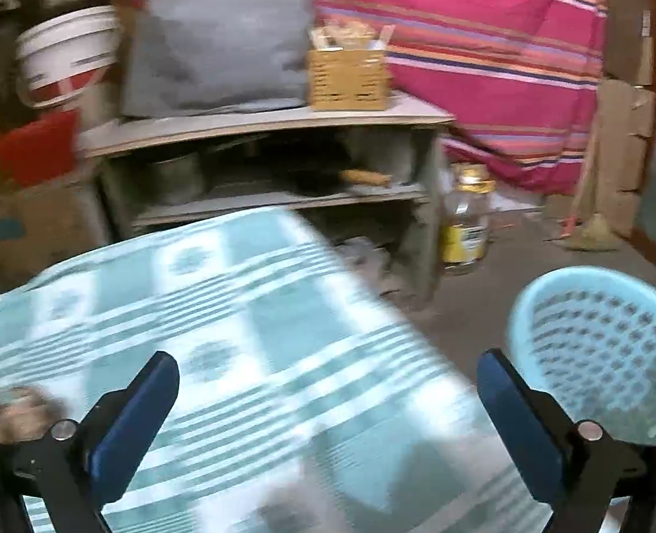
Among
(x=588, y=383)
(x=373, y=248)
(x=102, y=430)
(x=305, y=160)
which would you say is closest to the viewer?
(x=102, y=430)

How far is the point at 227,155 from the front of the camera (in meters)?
0.996

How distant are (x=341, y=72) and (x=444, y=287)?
718 mm

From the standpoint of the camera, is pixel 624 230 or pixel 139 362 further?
pixel 624 230

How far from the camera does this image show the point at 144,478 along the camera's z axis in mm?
189

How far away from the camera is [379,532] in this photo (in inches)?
6.49

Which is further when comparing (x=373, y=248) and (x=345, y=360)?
(x=373, y=248)

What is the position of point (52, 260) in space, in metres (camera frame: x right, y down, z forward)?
(-0.572, -0.007, 0.600)

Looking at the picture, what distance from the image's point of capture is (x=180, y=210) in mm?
802

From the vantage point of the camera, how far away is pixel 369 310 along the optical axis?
316 millimetres

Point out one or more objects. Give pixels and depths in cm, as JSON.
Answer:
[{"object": "green-and-white checked cloth", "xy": [237, 350], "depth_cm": 28.6}, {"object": "basket", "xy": [610, 350], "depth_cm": 33.4}, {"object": "wicker box", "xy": [350, 74], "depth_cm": 66.3}]

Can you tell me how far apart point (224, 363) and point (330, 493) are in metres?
0.134

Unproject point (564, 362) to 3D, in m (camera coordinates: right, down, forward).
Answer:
(0.294, 0.123, 0.376)

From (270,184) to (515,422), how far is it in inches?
33.58

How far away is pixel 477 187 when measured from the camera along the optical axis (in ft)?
3.322

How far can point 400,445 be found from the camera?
0.693 ft

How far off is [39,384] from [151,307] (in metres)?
0.141

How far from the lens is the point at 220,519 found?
0.172 metres
